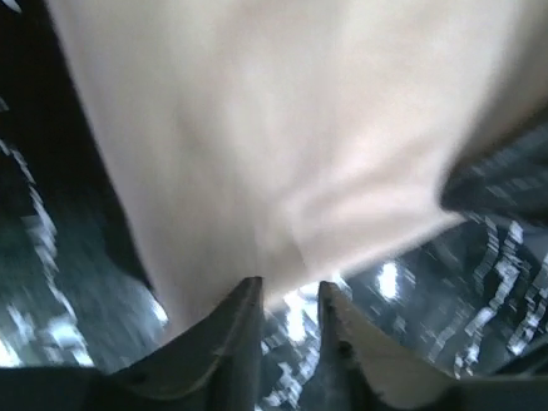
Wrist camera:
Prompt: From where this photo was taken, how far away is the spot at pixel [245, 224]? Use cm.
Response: 15.2

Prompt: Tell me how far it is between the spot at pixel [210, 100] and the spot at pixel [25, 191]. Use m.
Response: 0.050

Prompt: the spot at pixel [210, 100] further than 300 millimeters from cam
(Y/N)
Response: N.

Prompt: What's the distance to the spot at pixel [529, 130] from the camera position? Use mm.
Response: 158

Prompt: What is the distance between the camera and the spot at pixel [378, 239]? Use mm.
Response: 179

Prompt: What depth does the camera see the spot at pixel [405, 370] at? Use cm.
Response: 7.9

